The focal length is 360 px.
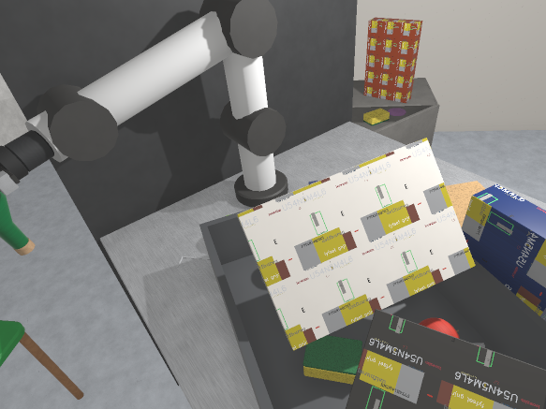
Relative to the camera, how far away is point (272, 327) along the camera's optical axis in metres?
0.66

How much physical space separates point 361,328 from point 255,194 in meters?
0.43

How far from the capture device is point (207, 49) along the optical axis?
68.8 centimetres

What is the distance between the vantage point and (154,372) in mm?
1436

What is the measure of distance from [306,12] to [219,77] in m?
0.30

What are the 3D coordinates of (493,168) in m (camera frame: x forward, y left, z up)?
(2.283, -1.395, 0.224)

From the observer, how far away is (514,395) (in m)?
0.40

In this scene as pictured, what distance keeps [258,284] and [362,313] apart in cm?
27.4

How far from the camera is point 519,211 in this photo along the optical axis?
530mm

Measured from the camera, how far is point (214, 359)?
2.039 ft

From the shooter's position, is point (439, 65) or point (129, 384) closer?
point (129, 384)

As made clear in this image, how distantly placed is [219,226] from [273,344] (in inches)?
9.85

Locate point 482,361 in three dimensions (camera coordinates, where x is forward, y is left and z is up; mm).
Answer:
(422, -248, -186)

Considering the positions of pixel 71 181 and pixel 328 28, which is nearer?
pixel 71 181

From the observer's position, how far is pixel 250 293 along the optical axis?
72.2 centimetres

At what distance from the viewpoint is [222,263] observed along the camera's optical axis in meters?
0.79

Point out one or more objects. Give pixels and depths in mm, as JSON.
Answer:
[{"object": "box", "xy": [356, 241], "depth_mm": 517}, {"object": "sponge", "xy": [332, 358], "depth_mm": 560}]

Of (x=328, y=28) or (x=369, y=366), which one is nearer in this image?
(x=369, y=366)
